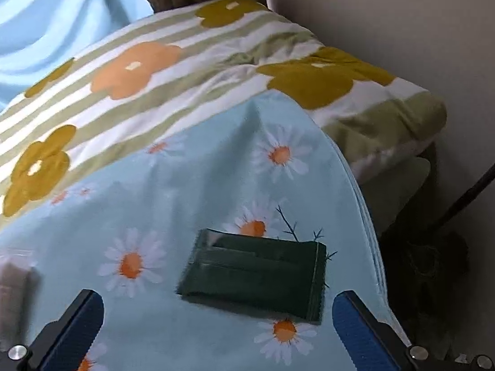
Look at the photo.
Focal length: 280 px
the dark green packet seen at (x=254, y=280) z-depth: 7 in
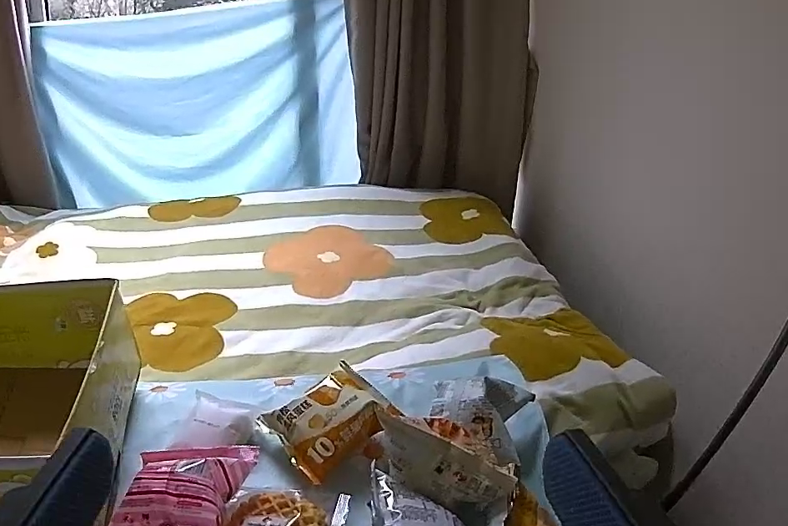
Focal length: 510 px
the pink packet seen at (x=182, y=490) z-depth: 15 in
